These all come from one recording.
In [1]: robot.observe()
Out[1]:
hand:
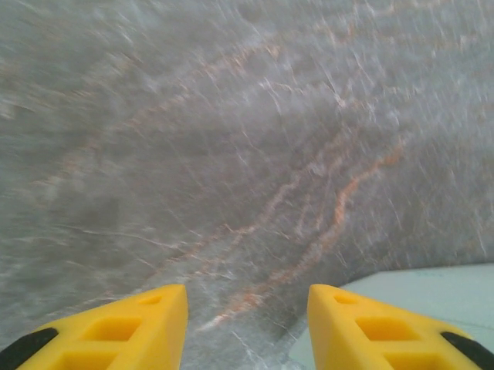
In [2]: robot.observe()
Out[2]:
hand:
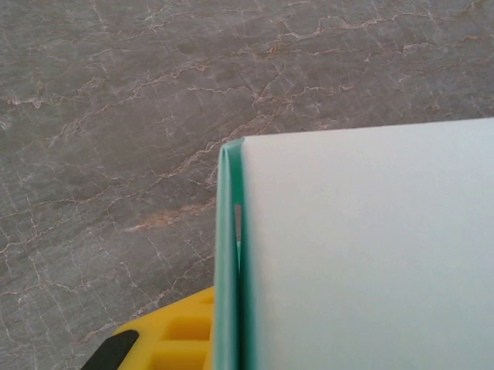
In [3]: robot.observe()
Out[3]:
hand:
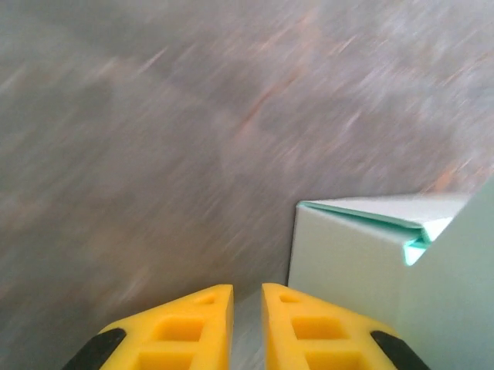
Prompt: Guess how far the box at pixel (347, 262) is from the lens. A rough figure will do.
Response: about 8 cm

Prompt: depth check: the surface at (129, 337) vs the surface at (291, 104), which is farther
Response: the surface at (291, 104)

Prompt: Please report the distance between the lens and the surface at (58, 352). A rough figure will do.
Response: about 7 cm

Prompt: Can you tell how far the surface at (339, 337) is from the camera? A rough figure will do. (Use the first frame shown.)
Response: about 7 cm

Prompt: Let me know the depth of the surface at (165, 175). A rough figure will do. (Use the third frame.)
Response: about 8 cm

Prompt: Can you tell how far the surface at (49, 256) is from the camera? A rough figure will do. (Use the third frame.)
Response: about 7 cm

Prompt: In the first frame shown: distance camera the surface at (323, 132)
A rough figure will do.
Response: about 18 cm

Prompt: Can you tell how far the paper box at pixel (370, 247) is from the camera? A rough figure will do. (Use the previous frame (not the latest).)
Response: about 5 cm

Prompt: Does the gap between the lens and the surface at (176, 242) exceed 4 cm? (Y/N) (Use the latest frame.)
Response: Y

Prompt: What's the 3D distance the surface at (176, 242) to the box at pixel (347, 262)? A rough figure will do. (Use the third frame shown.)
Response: about 5 cm

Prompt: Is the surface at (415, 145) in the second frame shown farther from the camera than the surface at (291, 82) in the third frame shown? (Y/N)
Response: N

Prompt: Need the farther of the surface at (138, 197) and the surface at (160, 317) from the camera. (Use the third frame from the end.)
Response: the surface at (138, 197)

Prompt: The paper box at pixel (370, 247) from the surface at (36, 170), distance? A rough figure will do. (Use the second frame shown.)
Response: about 23 cm

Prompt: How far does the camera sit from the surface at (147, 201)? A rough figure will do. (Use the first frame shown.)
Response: about 13 cm

